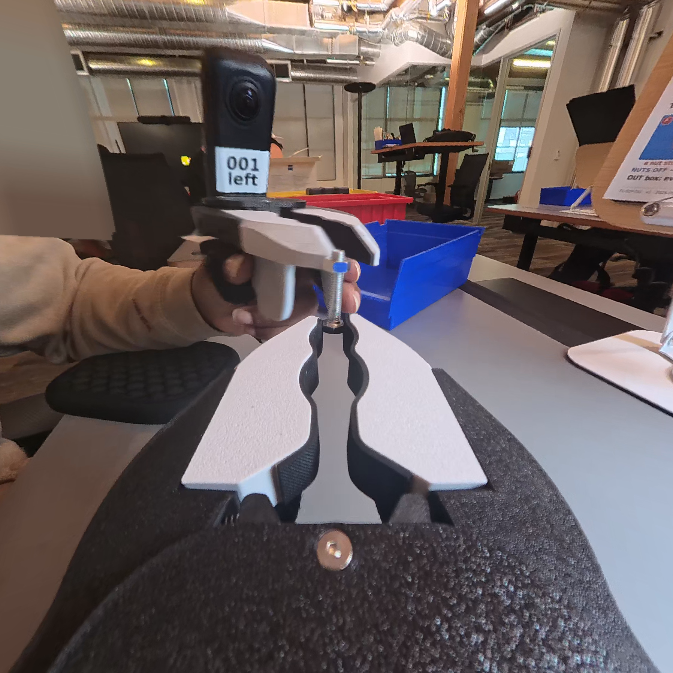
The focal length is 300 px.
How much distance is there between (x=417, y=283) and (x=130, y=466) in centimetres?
40.1

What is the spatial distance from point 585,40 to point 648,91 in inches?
218.52

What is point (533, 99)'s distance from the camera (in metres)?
4.68

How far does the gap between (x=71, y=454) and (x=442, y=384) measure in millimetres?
306

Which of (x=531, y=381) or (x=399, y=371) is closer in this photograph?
(x=399, y=371)

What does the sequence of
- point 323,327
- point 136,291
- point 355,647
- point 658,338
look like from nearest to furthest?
point 355,647 < point 323,327 < point 136,291 < point 658,338

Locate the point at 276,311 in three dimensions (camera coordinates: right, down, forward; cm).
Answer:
(-3.3, -1.4, 16.7)

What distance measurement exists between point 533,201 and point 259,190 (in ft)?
18.47

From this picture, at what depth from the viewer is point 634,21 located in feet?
11.84

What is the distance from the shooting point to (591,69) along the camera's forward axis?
3.90 metres

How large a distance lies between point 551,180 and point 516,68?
1.78 m

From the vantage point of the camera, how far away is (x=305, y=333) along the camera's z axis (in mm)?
113

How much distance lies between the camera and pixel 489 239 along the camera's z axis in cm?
448.6

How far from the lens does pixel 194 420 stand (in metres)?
0.08

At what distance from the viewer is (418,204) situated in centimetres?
363.5

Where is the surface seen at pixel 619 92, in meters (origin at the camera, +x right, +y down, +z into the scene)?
(1.268, -1.091, 1.364)

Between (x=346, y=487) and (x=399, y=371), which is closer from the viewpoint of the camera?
(x=399, y=371)

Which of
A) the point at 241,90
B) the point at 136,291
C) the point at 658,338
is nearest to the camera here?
the point at 241,90

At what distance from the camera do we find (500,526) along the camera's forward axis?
5.6 cm

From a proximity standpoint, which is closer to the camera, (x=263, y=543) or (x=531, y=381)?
(x=263, y=543)

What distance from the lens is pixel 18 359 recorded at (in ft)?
6.06

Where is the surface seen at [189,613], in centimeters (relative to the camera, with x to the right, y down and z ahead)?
(-2.1, 3.9, 4.3)

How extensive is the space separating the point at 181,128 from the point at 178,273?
6.16m
